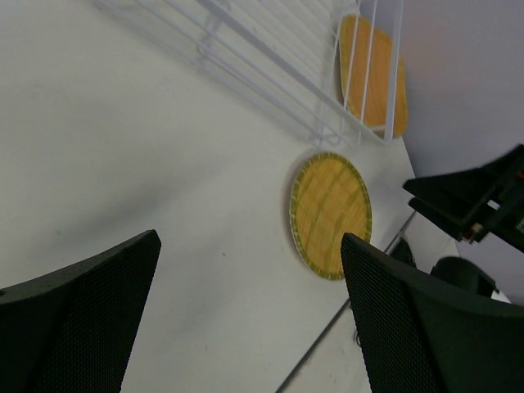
the round yellow woven plate @ x=330, y=206 offset from the fingertips along pointing direction: 0.205 m.
the round yellow woven plate @ x=330, y=206 side relative to gripper (left/right): Right.
left/right shift for the rack @ x=266, y=67: 0.009 m right.
the rack @ x=266, y=67 approach depth from fingertips: 0.315 m.
